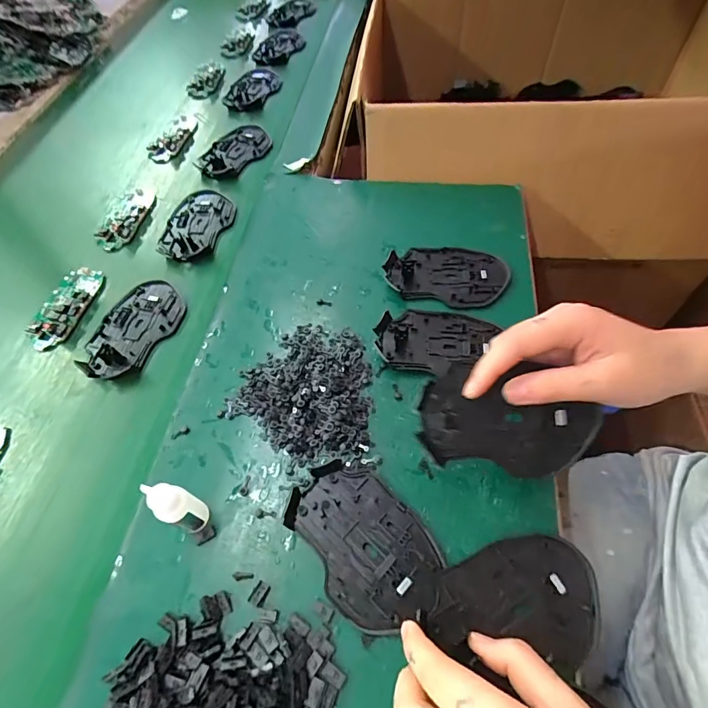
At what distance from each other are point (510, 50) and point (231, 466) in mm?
988

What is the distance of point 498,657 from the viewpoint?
229 millimetres

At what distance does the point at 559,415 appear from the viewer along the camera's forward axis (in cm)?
27.8

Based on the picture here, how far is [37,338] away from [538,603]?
470 millimetres

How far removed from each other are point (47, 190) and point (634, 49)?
1156mm

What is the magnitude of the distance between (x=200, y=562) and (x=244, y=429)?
97mm

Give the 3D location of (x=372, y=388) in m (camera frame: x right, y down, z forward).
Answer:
(0.015, 0.029, 0.350)

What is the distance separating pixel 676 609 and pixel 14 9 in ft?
3.719

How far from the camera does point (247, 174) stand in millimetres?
533

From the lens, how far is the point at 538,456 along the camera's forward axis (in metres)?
0.278

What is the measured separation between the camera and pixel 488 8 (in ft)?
2.344

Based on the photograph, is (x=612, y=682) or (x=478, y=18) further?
(x=478, y=18)

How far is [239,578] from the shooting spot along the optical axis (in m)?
0.280

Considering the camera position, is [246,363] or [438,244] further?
[438,244]

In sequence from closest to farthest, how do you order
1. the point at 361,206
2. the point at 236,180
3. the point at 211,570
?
the point at 211,570
the point at 361,206
the point at 236,180

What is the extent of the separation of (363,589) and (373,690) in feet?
0.170

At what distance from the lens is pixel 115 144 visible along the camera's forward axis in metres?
0.595

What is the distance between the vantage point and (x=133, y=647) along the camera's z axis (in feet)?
0.857

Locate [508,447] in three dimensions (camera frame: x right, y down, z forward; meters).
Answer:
(0.103, 0.062, 0.282)

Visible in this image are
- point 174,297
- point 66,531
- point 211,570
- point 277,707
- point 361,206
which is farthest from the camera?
point 361,206

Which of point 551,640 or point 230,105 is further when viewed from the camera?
point 230,105

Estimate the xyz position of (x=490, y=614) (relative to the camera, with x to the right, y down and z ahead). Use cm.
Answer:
(8.3, 15.8, 25.6)

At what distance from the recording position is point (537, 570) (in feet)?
0.885
